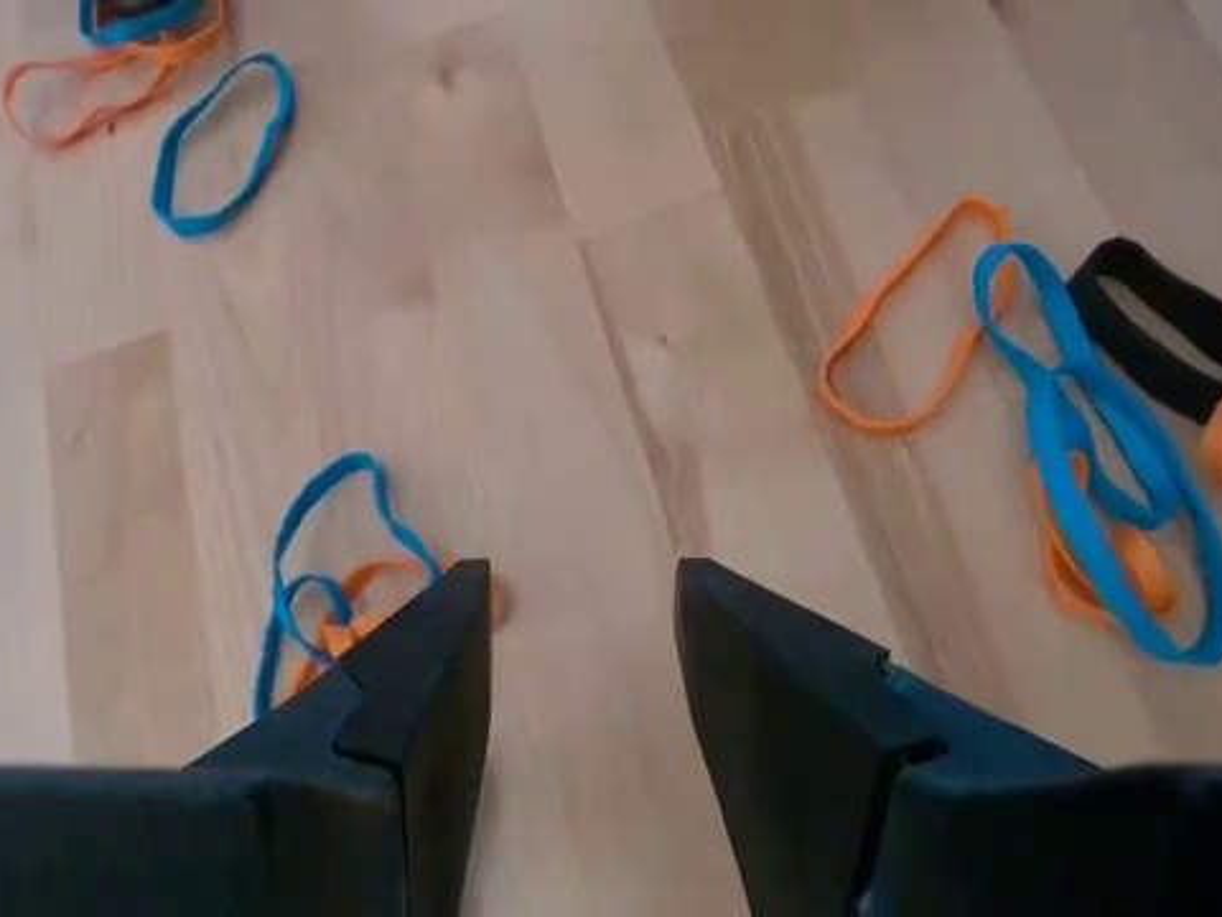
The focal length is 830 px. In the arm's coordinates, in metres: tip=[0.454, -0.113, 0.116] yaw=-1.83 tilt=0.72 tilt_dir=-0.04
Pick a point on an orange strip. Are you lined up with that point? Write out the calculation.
Orange strip: pixel (1220, 441)
Going straight down, the gripper lands at: (635, 688)
Error right in the picture ≈ 0.137 m
Error up in the picture ≈ 0.050 m
Picture right, in the arm's axes = (cos(yaw), sin(yaw)) = (cos(-1.83), sin(-1.83)) = (-0.256, -0.967)
Picture up, in the arm's axes = (-sin(yaw), cos(yaw)) = (0.967, -0.256)
Move = error right × picture right + error up × picture up = 0.137 × (-0.256, -0.967) + 0.050 × (0.967, -0.256) = (0.013, -0.145) m
Goal = tip + move = (0.454, -0.113) + (0.013, -0.145) = (0.467, -0.258) m
Distance to move = √(0.013² + (-0.145)²) = 0.146 m
Lined up (within 0.02 m)? 0.146 ≥ 0.02, so no
